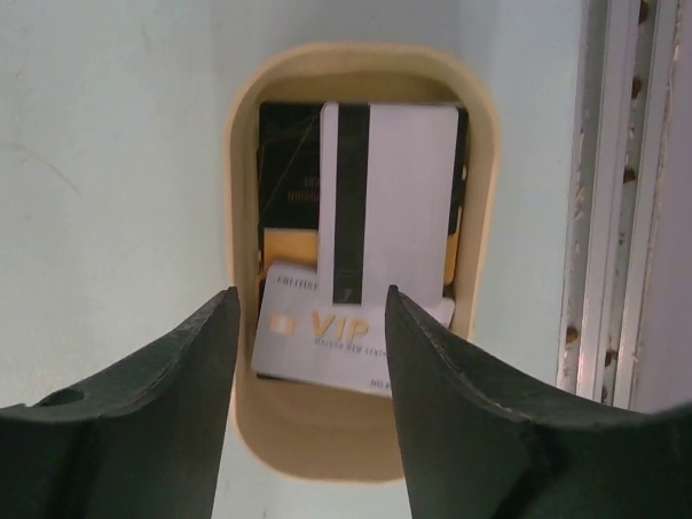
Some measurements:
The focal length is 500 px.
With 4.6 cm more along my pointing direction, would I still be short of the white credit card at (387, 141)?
yes

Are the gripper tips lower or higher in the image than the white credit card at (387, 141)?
lower

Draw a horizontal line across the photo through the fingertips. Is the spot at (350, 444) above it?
no

